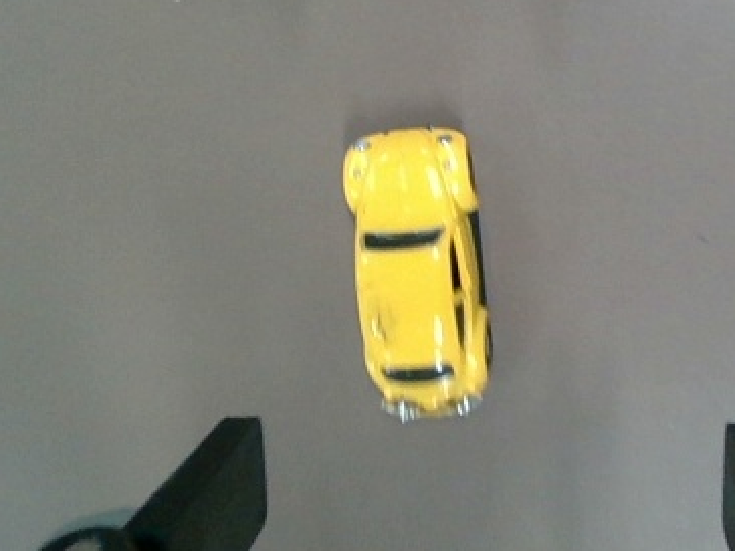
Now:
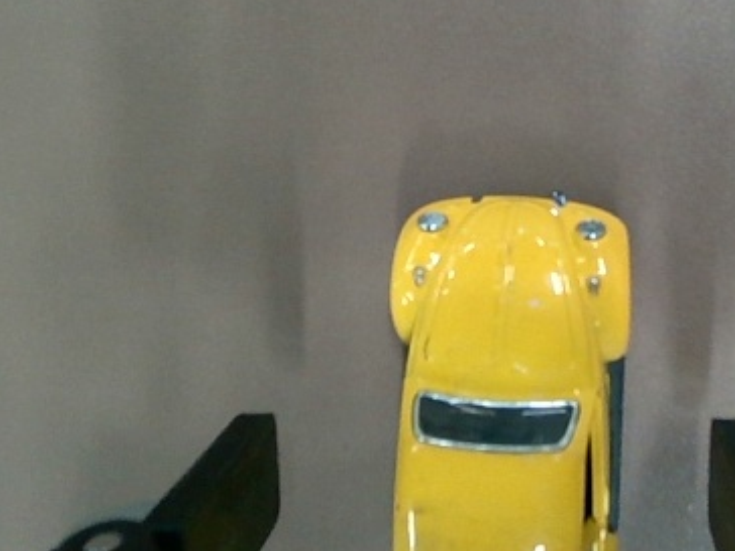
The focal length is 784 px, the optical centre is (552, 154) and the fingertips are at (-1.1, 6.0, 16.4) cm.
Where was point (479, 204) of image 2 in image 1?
[386, 136]
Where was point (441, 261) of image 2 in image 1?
[368, 165]
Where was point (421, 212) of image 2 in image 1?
[355, 143]
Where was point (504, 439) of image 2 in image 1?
[407, 247]
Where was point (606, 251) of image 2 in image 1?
[454, 149]
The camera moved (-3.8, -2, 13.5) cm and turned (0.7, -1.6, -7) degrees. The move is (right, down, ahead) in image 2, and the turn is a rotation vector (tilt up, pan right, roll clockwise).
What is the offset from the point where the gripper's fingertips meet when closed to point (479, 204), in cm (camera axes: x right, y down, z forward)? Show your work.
Same point in image 1: (386, 136)
Lens distortion: small
Corrected for the turn = (386, 136) rotated by (-0.7, 1.6, 7) degrees = (412, 127)
Parallax in y = 127 - 204 = -77 px
Pixels from centre = 127 - 154 = -27 px
Depth = (focal length * move down - pixels from centre * move ahead) / parallax = (784 * (-2) - (-27) * 13.5) / (-77) = (-1568 - (-364.5)) / (-77) = -1203.5 / (-77) = 15.6 cm
Right of the camera = (x - centre x) * depth / focal length = (479 - 552) * 15.6 / 784 = -1.5 cm
Down from the camera = (y - centre y) * depth / focal length = (204 - 154) * 15.6 / 784 = 1.0 cm
Offset = (right, down, depth) - fingertips = (-1.5, 1.0, 15.6) - (-1.1, 6.0, 16.4) = (-0.4, -5.0, -0.8) cm
Between the fingers? no
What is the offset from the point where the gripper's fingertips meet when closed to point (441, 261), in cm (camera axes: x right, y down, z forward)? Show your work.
Same point in image 1: (368, 165)
Lens distortion: small
Corrected for the turn = (368, 165) rotated by (-0.7, 1.6, 7) degrees = (390, 153)
Parallax in y = 153 - 261 = -108 px
Pixels from centre = 153 - 154 = -1 px
Depth = (focal length * move down - pixels from centre * move ahead) / parallax = (784 * (-2) - (-1) * 13.5) / (-108) = (-1568 - (-13.5)) / (-108) = -1554.5 / (-108) = 14.4 cm
Right of the camera = (x - centre x) * depth / focal length = (441 - 552) * 14.4 / 784 = -2.0 cm
Down from the camera = (y - centre y) * depth / focal length = (261 - 154) * 14.4 / 784 = 2.0 cm
Offset = (right, down, depth) - fingertips = (-2.0, 2.0, 14.4) - (-1.1, 6.0, 16.4) = (-0.9, -4.0, -2.0) cm
Between the fingers? no
